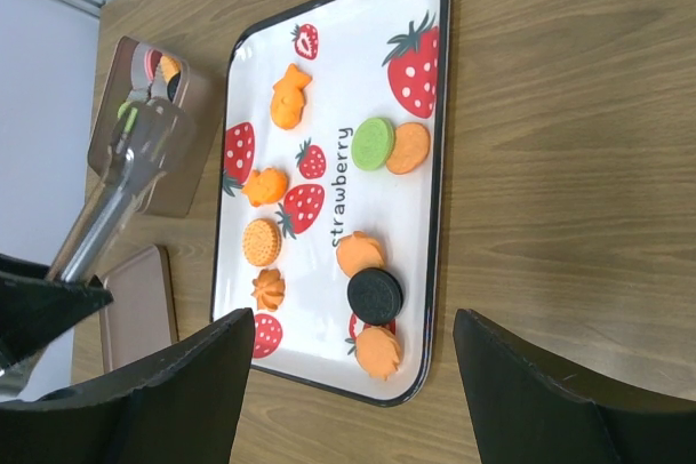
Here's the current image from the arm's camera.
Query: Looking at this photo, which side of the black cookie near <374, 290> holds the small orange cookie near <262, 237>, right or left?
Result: left
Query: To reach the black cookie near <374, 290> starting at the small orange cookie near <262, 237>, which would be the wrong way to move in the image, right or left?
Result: left
